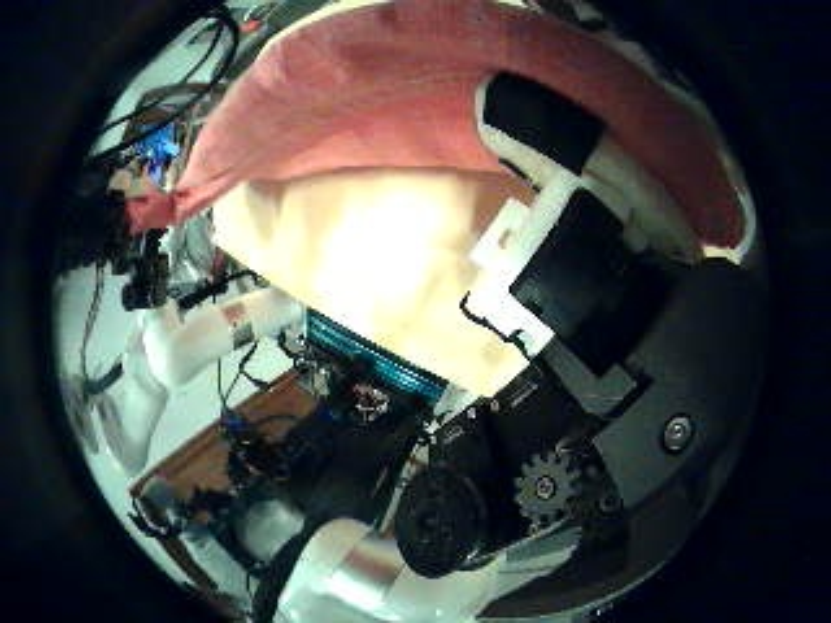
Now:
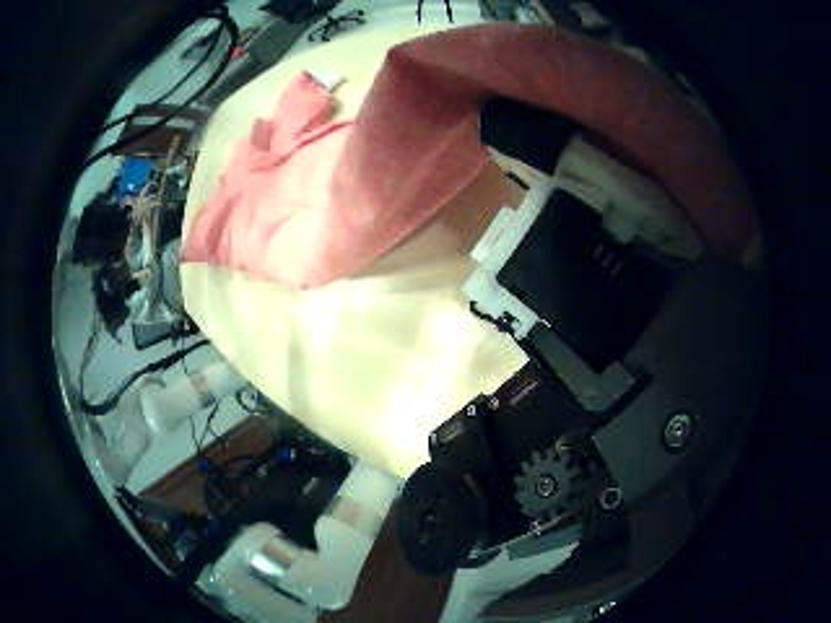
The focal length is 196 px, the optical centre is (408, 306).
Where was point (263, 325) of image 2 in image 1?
[355, 207]
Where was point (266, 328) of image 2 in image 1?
[360, 209]
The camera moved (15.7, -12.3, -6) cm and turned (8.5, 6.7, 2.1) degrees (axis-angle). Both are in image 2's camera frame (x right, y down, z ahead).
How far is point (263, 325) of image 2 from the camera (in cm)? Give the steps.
Same point in image 1: (355, 207)
Lens distortion: too large to triangulate
Depth ≈ 29.6 cm
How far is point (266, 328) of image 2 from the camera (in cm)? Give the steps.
Same point in image 1: (360, 209)
Lens distortion: too large to triangulate
Depth ≈ 29.5 cm
